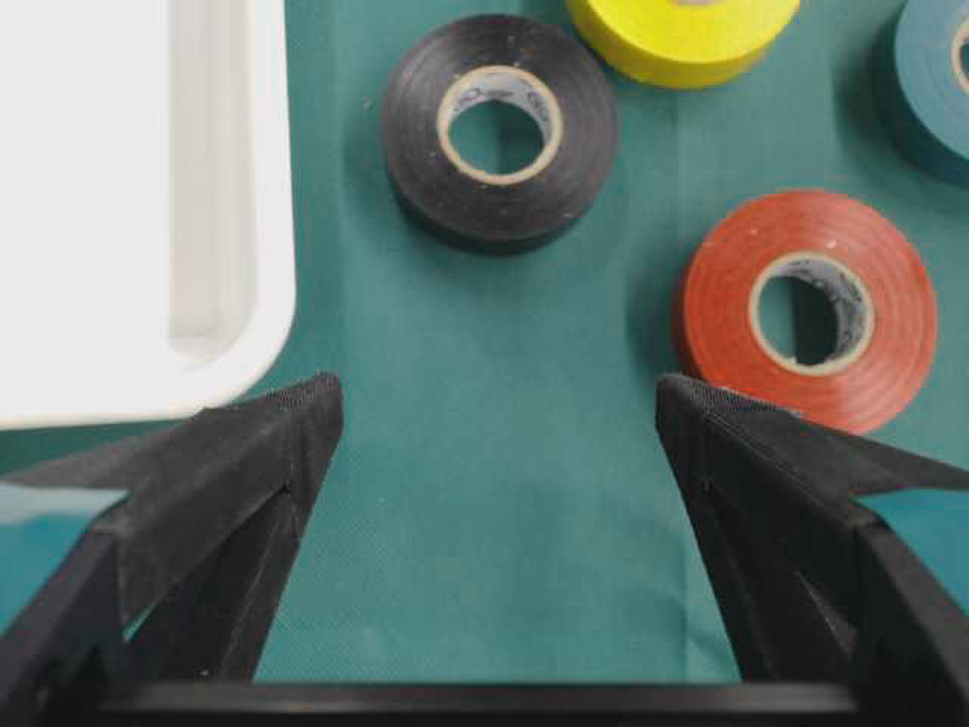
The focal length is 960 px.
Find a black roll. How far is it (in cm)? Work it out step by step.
Location: (509, 59)
Opposite edges: (415, 46), (582, 213)
Apparent size = √((582 − 415)² + (213 − 46)²) = 236 px
Actual size ≈ 7.0 cm
Depth = focal length × actual size / apparent size = 960 × 7.0 / 236 = 28.5 cm
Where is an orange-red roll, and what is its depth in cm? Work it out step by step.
Location: (822, 238)
Opposite edges: (694, 258), (933, 347)
Apparent size = √((933 − 694)² + (347 − 258)²) = 255 px
Actual size ≈ 7.3 cm
Depth = focal length × actual size / apparent size = 960 × 7.3 / 255 = 27.5 cm
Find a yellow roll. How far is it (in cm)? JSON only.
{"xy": [674, 44], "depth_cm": 29.0}
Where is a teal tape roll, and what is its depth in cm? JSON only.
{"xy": [924, 52], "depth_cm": 29.7}
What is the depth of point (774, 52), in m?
0.313
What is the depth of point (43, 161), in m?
0.290
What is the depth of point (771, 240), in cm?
28.1
